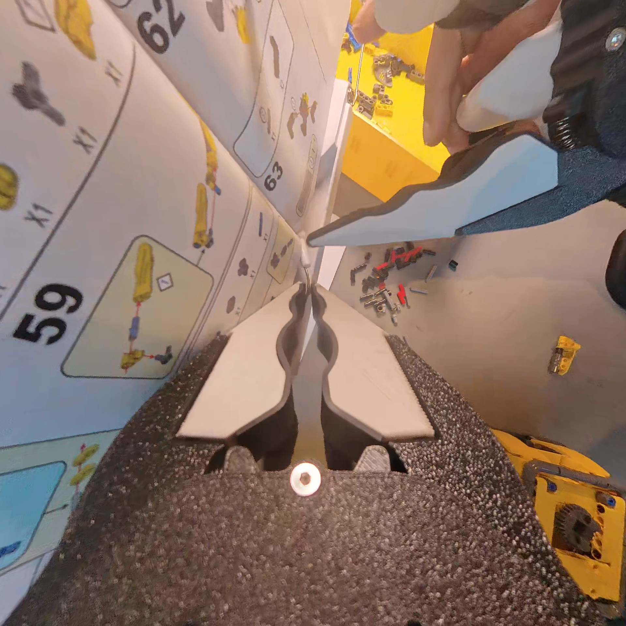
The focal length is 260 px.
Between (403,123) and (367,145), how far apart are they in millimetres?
135

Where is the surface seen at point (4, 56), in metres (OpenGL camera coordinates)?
(-0.047, 0.039, -0.040)

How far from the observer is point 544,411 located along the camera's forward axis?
0.325 metres

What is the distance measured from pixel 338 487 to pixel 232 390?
3.8 cm

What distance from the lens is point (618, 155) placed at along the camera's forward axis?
9.8cm

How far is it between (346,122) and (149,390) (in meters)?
0.180

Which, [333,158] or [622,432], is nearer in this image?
[333,158]

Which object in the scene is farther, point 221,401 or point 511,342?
point 511,342

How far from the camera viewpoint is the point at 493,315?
13.21 inches

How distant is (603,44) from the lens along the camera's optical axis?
0.281 ft

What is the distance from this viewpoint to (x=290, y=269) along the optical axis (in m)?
0.137

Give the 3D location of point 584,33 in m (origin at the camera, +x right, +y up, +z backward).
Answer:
(0.093, 0.096, -0.090)

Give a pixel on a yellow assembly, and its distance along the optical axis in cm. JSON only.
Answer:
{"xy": [575, 514], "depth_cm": 19.7}

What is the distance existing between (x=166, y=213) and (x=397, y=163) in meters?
0.262

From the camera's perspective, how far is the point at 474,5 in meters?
0.102

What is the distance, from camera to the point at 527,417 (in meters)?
0.322

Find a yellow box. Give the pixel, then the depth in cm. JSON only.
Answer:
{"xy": [389, 152], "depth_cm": 25.8}

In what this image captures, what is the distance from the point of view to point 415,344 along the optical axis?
0.324 m

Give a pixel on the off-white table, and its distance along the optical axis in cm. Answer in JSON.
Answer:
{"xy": [474, 338], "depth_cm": 33.0}

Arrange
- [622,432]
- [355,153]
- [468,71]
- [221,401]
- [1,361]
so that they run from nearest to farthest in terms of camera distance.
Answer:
[1,361] < [221,401] < [468,71] < [355,153] < [622,432]
